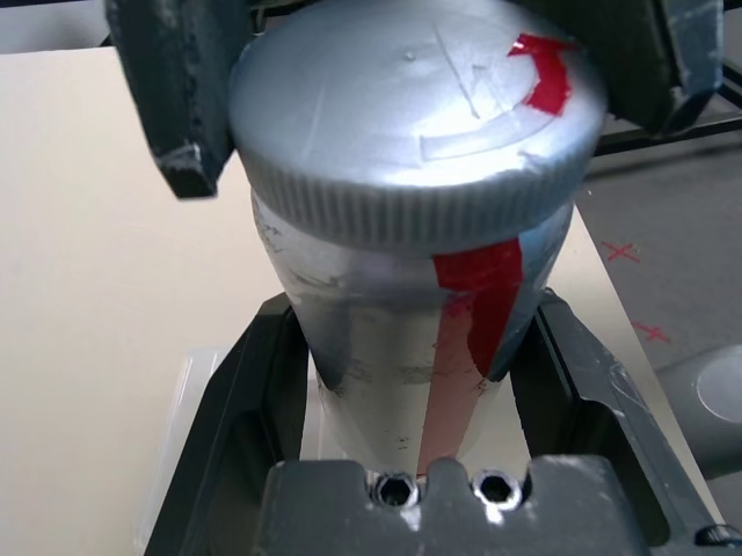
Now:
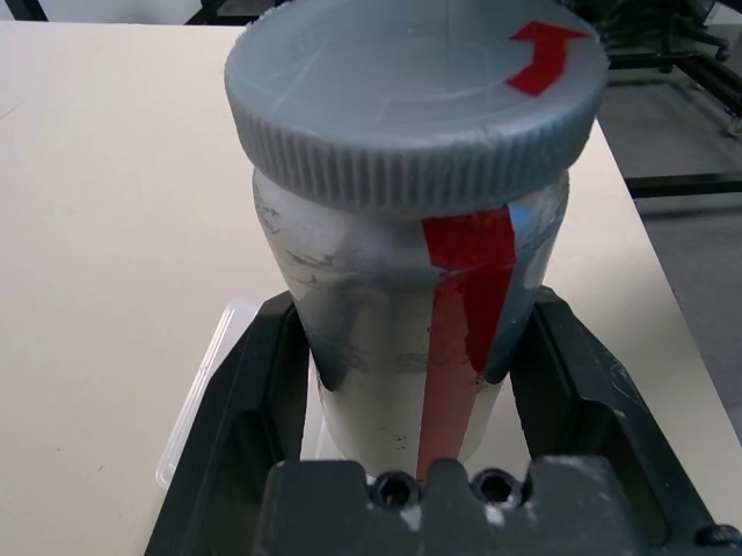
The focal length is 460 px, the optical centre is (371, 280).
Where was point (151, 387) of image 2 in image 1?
[119, 450]
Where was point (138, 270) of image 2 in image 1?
[91, 328]
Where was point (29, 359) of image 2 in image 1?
out of view
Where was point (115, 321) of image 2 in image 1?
[73, 386]
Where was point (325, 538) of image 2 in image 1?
on the gripper
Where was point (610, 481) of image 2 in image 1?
on the gripper
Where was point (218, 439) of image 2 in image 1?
on the gripper
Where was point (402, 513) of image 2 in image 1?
on the gripper
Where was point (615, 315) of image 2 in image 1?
hidden
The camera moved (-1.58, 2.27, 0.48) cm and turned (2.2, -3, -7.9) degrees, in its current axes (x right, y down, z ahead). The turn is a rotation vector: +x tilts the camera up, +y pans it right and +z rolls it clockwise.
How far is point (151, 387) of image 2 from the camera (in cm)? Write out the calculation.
In image 1: (119, 450)
Lens distortion: small
Without the rotation = (119, 450) rotated by (-2.2, 3, 7.9) degrees = (125, 431)
Shift in y = 431 − 387 = 44 px
Pixels from centre = 431 − 280 = 151 px
Depth = (focal length × move down − pixels from centre × move ahead) / shift = (460 × 2.27 − 151 × 0.48) / 44 = (1044.2 − 72.48) / 44 = 971.72 / 44 = 22.1 cm
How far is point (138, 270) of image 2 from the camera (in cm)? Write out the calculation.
In image 1: (91, 328)
Lens distortion: small
Without the rotation = (91, 328) rotated by (-2.2, 3, 7.9) degrees = (117, 308)
Shift in y = 308 − 270 = 38 px
Pixels from centre = 308 − 280 = 28 px
Depth = (focal length × move down − pixels from centre × move ahead) / shift = (460 × 2.27 − 28 × 0.48) / 38 = (1044.2 − 13.44) / 38 = 1030.76 / 38 = 27.1 cm
